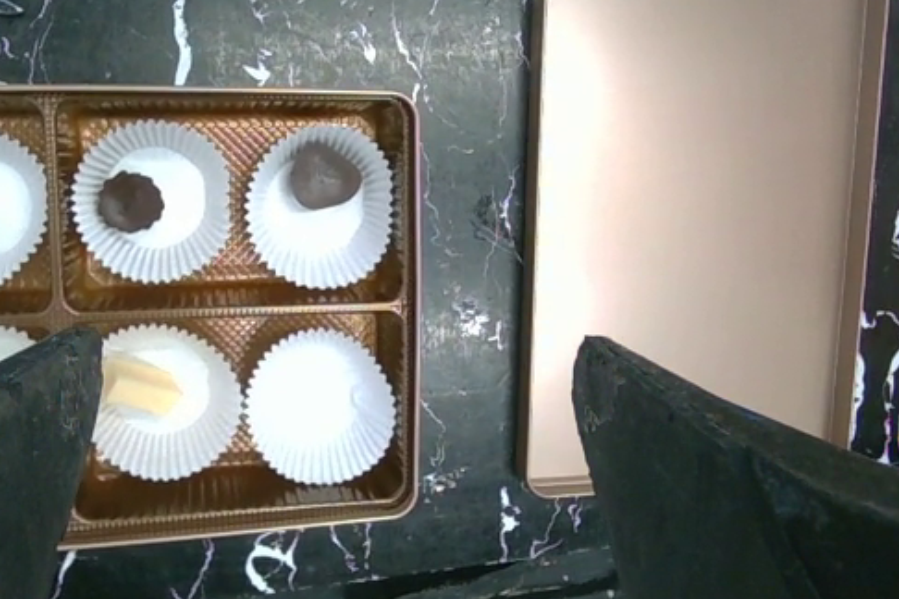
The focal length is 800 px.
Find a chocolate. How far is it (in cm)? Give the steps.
Location: (128, 195)
Edges: (98, 202), (161, 202)
Apparent size = 161 − 98 = 63 px
Actual size ≈ 2.9 cm
Distance = focal length × actual size / apparent size = 800 × 2.9 / 63 = 36.8 cm
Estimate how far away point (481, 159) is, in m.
0.42
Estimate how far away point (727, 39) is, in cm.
43.4
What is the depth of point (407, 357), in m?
0.37
